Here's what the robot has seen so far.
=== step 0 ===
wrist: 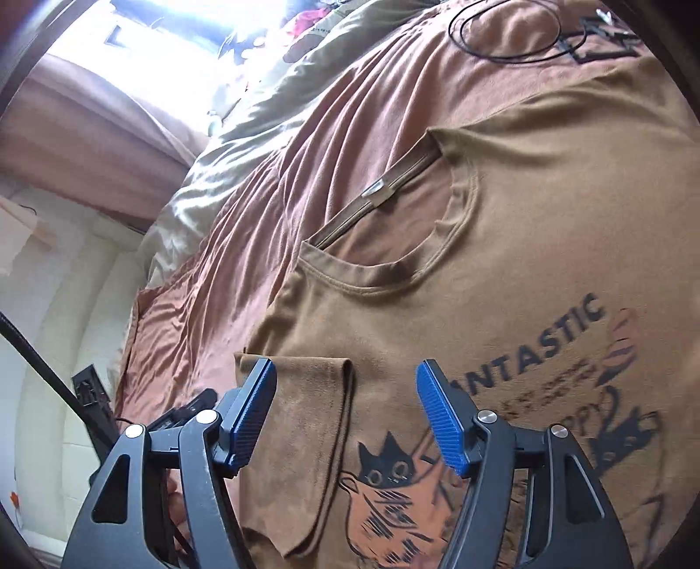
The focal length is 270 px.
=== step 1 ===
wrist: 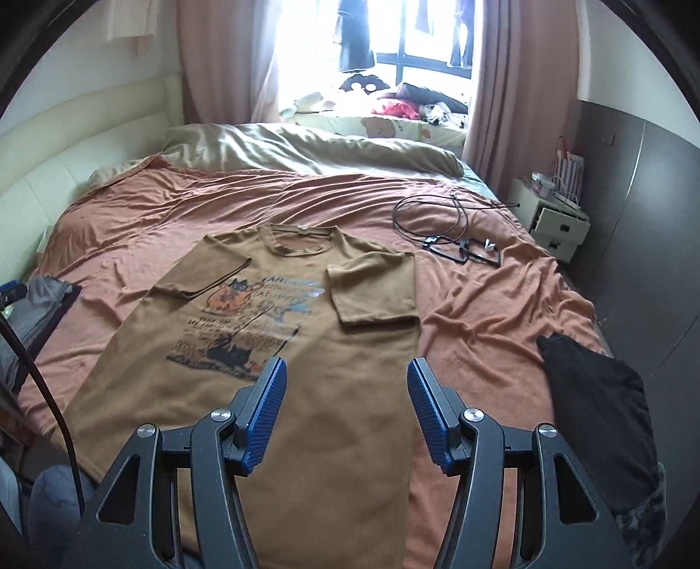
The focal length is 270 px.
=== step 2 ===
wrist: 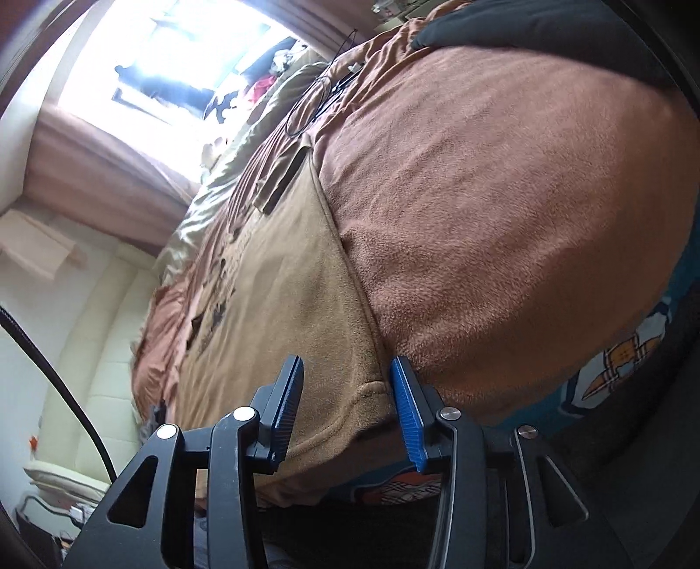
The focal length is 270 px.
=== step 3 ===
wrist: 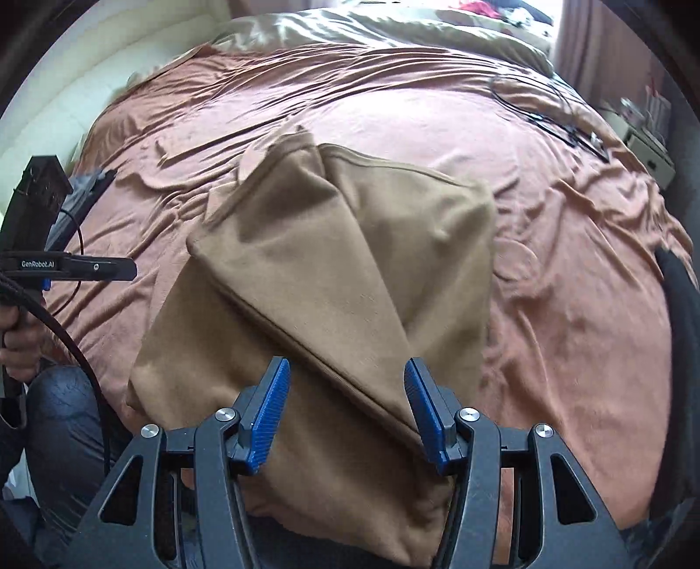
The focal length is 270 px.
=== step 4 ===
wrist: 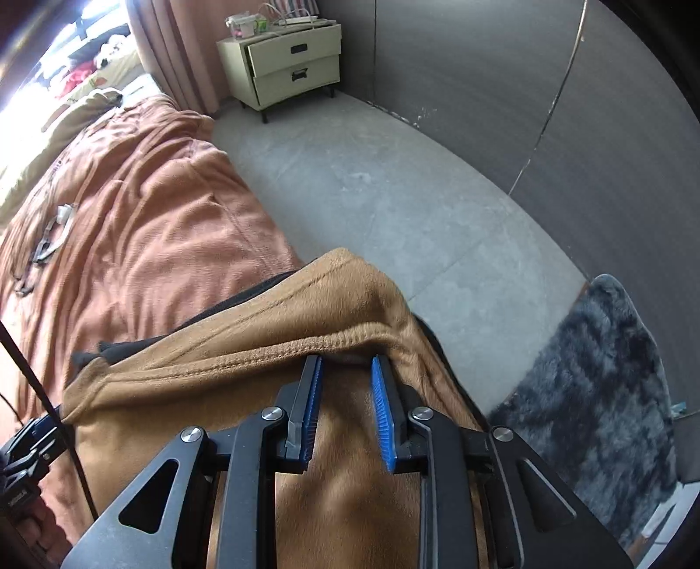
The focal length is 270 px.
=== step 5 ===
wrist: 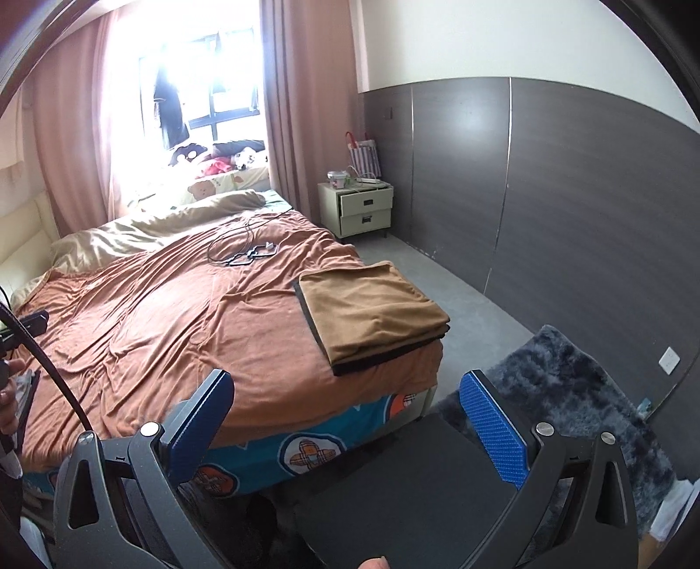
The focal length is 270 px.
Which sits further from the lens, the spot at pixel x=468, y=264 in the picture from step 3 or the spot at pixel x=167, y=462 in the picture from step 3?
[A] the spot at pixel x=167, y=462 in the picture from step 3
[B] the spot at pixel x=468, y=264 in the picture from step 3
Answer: B
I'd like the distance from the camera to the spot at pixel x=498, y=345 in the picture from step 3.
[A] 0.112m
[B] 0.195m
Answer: B
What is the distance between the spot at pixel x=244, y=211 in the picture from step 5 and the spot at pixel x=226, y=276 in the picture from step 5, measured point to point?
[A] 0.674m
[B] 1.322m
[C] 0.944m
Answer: A
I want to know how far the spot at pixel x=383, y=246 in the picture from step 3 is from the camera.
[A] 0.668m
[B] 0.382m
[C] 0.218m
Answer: C
